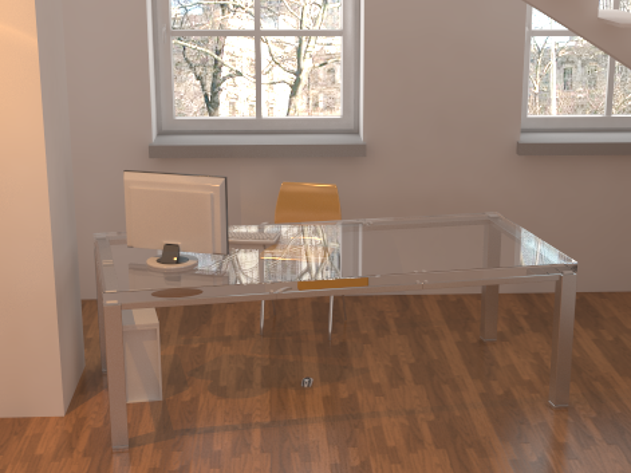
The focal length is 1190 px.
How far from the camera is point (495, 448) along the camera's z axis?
5.38m

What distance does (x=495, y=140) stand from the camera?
7.48m

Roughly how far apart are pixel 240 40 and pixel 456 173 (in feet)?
8.51

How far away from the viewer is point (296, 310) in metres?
7.39

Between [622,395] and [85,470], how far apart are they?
8.88ft

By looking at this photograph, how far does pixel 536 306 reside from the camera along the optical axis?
7.46 metres

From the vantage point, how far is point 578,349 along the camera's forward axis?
263 inches

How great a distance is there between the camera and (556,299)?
5.74 m

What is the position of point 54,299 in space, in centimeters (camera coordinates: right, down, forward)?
(-123, 30, 563)

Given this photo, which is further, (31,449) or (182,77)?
(182,77)

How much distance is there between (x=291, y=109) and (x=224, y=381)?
3.73 meters

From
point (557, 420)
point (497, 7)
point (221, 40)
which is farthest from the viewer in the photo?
point (221, 40)

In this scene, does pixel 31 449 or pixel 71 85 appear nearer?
pixel 31 449

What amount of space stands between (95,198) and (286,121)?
1311 millimetres

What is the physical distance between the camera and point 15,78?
537cm

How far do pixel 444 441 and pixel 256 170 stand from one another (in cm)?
261

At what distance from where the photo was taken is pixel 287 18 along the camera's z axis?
932 cm

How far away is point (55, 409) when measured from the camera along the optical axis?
577 cm

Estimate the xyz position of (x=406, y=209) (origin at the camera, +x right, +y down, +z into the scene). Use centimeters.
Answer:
(58, -17, 757)

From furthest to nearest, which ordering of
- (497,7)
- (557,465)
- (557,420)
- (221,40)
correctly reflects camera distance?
(221,40), (497,7), (557,420), (557,465)

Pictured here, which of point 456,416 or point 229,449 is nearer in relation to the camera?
point 229,449

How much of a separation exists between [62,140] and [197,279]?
1.10 meters

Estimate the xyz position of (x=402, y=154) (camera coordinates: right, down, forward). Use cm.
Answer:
(55, -51, 748)
